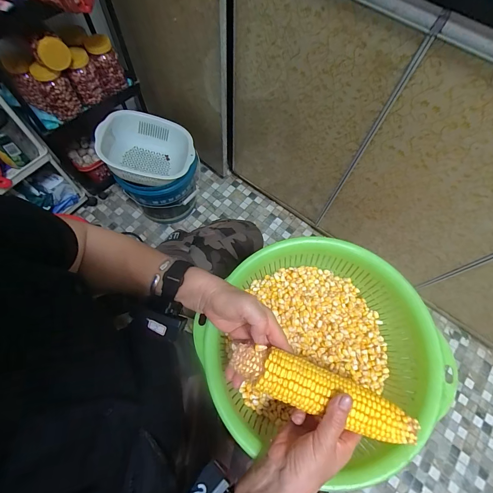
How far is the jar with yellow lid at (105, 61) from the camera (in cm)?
85.6
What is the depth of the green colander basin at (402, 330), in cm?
41.0
